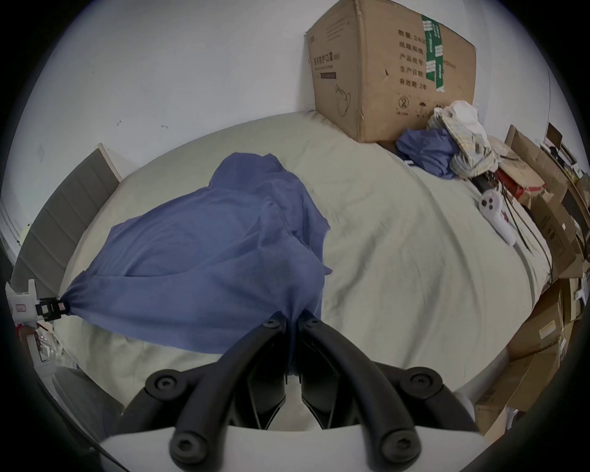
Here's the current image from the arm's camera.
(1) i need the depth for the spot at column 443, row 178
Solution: Approximately 31.4 cm
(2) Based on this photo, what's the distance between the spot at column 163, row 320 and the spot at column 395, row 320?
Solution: Approximately 30.2 cm
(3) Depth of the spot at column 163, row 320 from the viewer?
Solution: Approximately 18.3 cm
